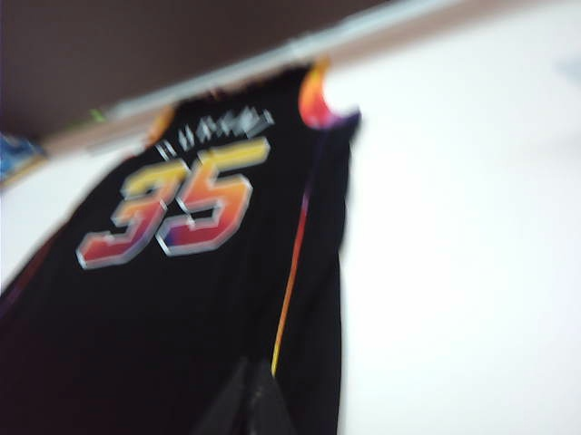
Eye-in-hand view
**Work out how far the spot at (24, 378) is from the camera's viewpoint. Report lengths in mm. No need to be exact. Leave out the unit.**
372

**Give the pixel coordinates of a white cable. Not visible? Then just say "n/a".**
n/a

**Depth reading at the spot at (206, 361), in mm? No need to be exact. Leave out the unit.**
309

